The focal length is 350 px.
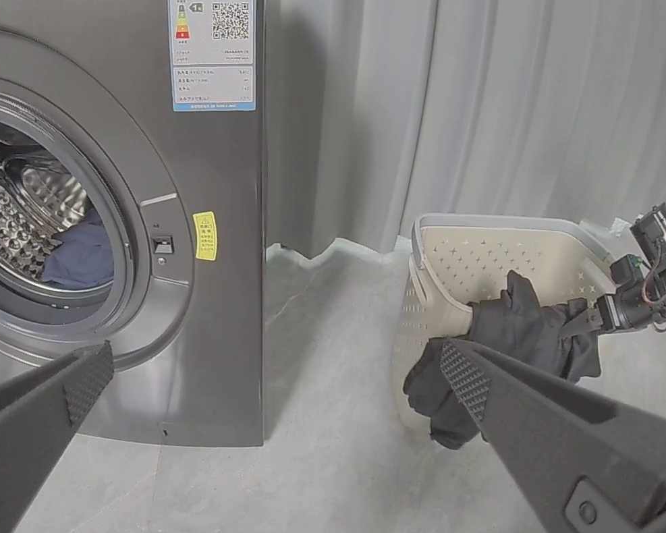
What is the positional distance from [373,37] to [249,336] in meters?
0.77

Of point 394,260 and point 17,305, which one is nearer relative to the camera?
point 17,305

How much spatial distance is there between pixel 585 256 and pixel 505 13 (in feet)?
2.16

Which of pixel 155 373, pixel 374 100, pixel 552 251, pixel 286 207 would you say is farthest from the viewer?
pixel 286 207

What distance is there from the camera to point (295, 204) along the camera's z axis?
38.88 inches

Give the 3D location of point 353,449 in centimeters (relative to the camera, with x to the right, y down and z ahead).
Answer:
(4.5, 34.4, 65.4)

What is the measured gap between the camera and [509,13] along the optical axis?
0.75 metres

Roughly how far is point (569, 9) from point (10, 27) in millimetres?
1246

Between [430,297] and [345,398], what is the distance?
325 millimetres

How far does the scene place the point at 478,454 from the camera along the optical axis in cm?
65.7

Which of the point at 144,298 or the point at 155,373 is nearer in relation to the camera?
the point at 144,298

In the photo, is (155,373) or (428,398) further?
(428,398)

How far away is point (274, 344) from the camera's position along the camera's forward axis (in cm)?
83.0

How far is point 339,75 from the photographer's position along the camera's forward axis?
2.504 ft

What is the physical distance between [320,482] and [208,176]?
0.56 m

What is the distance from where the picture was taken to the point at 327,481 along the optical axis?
0.60m

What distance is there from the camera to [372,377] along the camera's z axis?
78.7 centimetres

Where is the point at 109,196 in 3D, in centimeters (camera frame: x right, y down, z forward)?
(-20.4, -5.6, 27.6)

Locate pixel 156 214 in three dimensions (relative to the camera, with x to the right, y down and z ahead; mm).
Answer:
(-165, -43, 300)

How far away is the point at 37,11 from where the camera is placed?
0.16 metres

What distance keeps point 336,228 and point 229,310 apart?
763 mm

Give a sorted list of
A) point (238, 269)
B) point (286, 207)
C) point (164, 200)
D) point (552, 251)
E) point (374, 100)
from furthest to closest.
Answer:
1. point (286, 207)
2. point (374, 100)
3. point (552, 251)
4. point (238, 269)
5. point (164, 200)

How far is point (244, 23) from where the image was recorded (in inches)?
8.07
